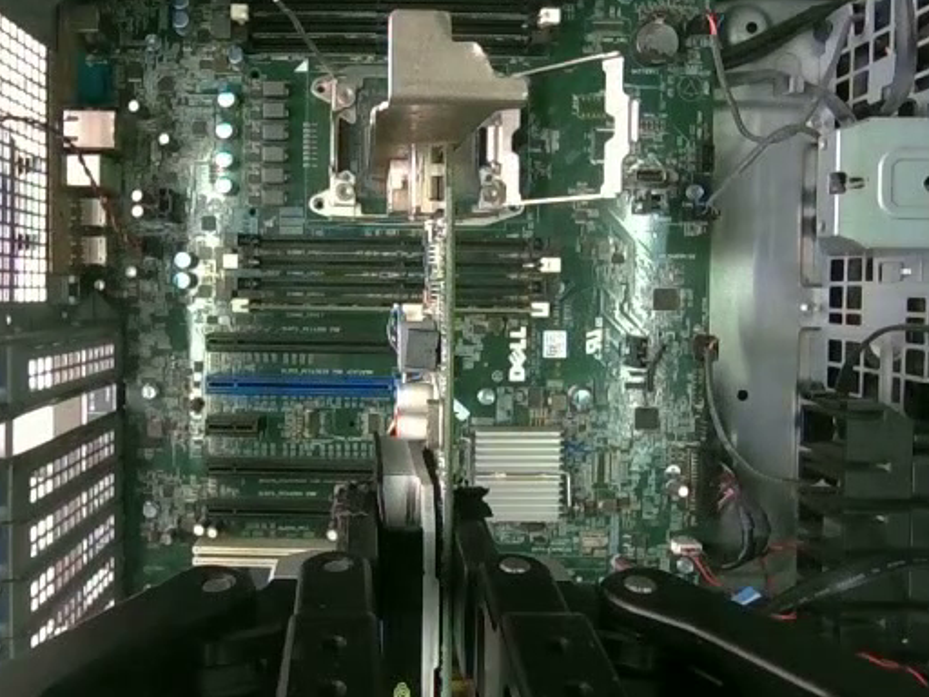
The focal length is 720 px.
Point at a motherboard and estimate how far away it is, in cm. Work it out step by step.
Location: (280, 340)
Opposite edges: (126, 276), (707, 263)
Size in pixels = √((707 - 126)² + (276 - 263)²) = 581 px
Actual size ≈ 27.7 cm
Depth = focal length · actual size / size in pixels = 720 · 27.7 / 581 = 34.3 cm
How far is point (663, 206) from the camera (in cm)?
33.7
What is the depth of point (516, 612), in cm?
9.5
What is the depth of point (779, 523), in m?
0.34
